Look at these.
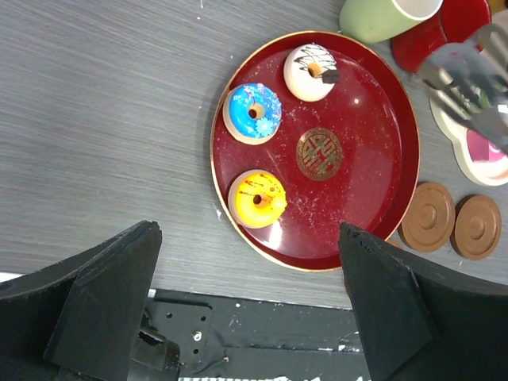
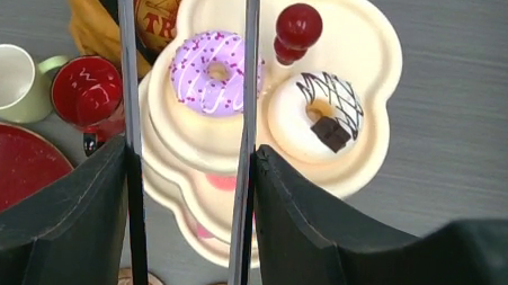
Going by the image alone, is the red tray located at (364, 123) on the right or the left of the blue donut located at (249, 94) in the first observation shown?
Right.
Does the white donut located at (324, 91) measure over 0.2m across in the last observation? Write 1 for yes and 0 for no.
0
